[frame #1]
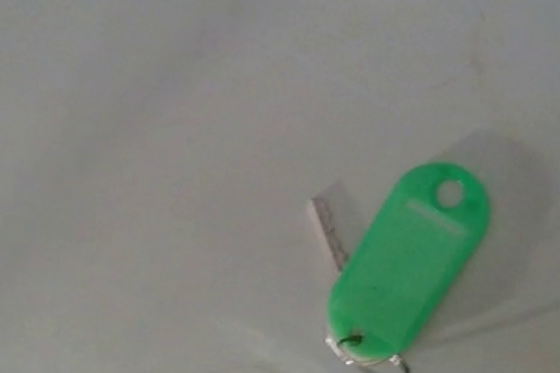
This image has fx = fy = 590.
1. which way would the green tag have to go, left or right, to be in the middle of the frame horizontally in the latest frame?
Left.
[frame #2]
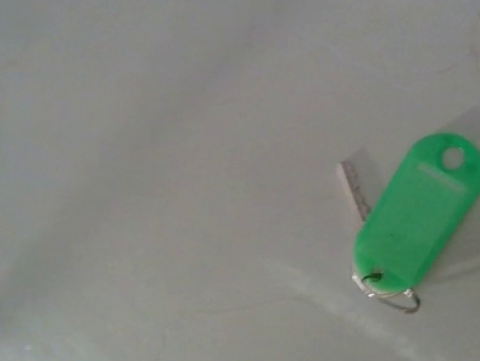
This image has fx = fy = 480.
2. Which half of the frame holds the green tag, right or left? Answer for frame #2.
Right.
